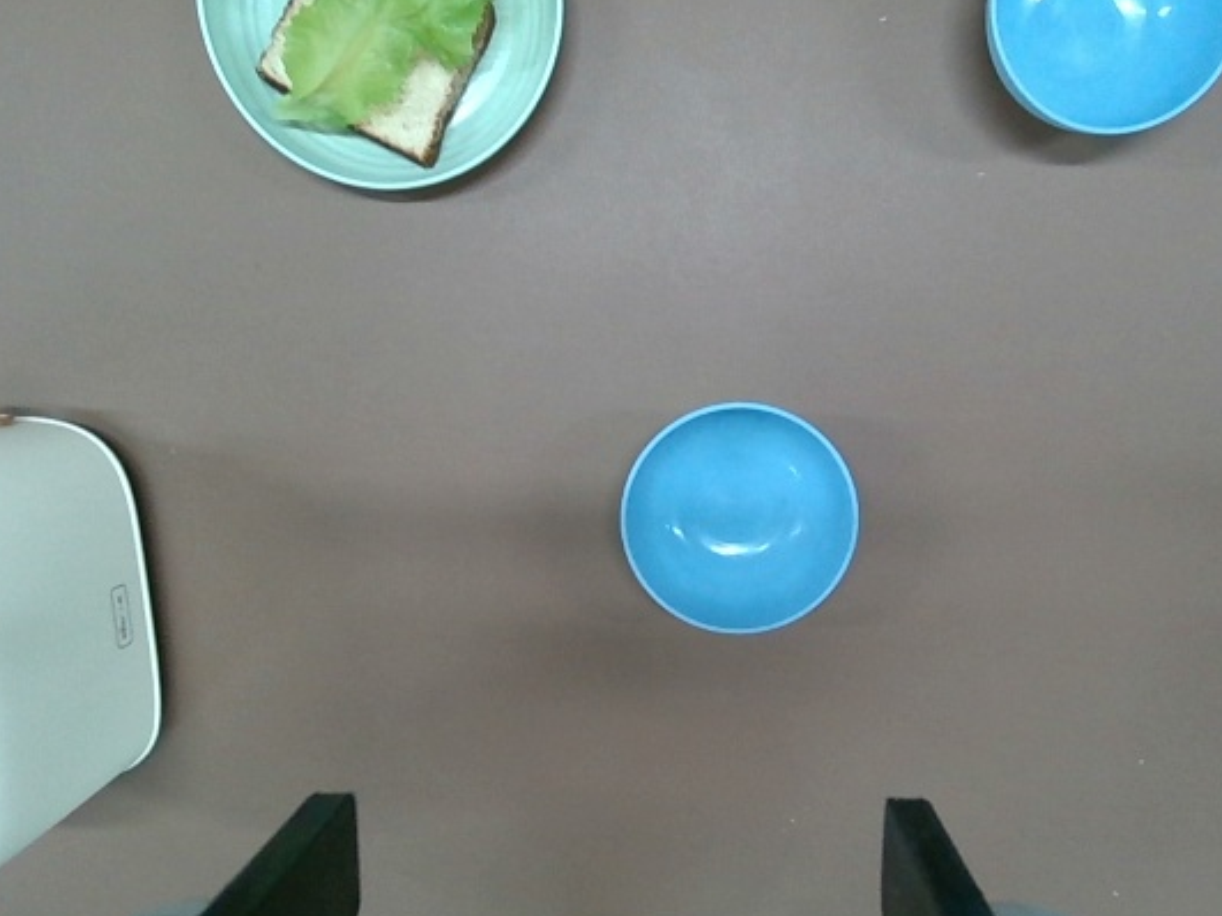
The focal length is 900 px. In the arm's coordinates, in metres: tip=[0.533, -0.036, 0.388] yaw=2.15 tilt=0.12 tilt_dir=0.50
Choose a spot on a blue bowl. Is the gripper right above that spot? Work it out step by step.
Blue bowl: at (737, 498)
Spot straight below the gripper: (670, 450)
Error right in the image: about 0.041 m
Error up in the image: about -0.033 m
Image right, in the arm's axes = (cos(yaw), sin(yaw)) = (cos(2.15), sin(2.15)) = (-0.547, 0.837)
Image up, in the arm's axes = (-sin(yaw), cos(yaw)) = (-0.837, -0.547)
Move = error right * image right + error up * image up = 0.041 * (-0.547, 0.837) + (-0.033) * (-0.837, -0.547) = (0.005, 0.052) m
Goal = tip + move = (0.533, -0.036) + (0.005, 0.052) = (0.538, 0.016) m
Length of the move = sqrt(0.005^2 + 0.052^2) = 0.052 m
Lined up (within 0.02 m)? 0.052 >= 0.02, so no
